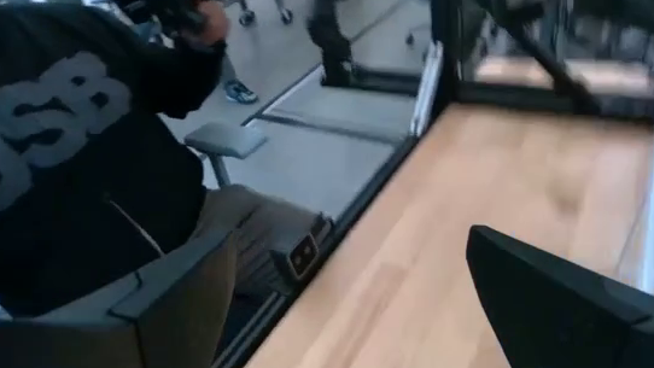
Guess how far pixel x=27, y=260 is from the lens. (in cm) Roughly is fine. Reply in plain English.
Its depth is about 54 cm.
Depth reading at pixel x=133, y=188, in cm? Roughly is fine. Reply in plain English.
Roughly 67 cm.
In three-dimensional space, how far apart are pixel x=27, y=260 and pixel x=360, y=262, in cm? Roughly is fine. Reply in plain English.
Looks like 47 cm.
